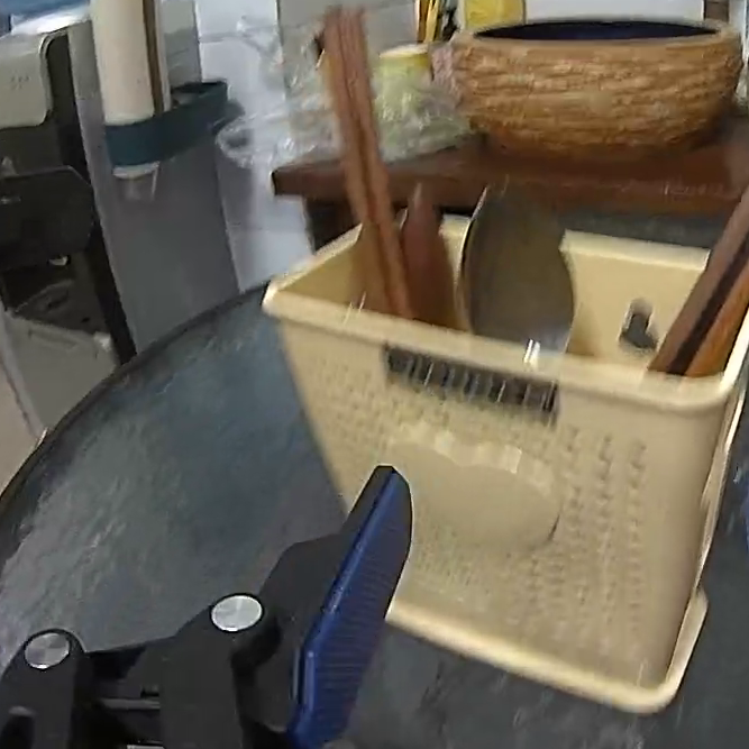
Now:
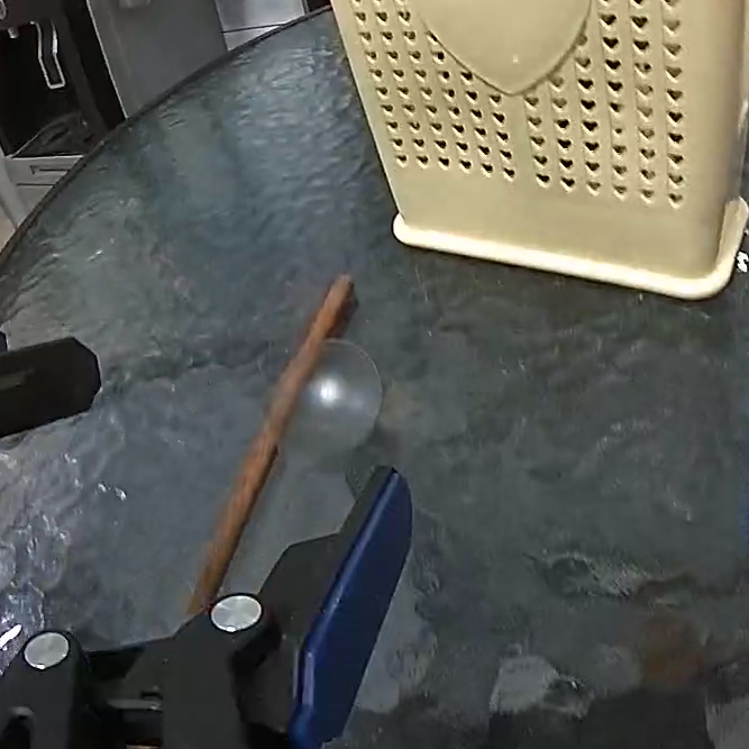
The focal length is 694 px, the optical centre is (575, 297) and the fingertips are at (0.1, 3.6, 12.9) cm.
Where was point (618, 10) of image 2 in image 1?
[584, 517]
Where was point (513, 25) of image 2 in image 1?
[485, 517]
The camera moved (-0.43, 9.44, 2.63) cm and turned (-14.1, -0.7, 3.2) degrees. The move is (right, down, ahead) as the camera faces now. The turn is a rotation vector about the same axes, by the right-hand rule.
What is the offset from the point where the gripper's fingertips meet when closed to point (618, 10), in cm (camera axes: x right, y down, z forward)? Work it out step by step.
In image 1: (584, 517)
Lens distortion: too large to triangulate
Depth by eye ≈ 17.5 cm
Right of the camera ≈ 1.1 cm
Down from the camera ≈ -7.7 cm
Offset = (right, down, depth) - fingertips = (1.1, -7.7, 17.5) - (0.1, 3.6, 12.9) = (1.0, -11.3, 4.6) cm
Between the fingers? no
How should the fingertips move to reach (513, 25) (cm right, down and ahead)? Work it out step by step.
In image 1: (485, 517)
Lens distortion: too large to triangulate
Depth by eye ≈ 18.9 cm
Right of the camera ≈ -1.8 cm
Down from the camera ≈ -7.9 cm
Offset = (right, down, depth) - fingertips = (-1.8, -7.9, 18.9) - (0.1, 3.6, 12.9) = (-1.9, -11.5, 6.0) cm
Between the fingers? no
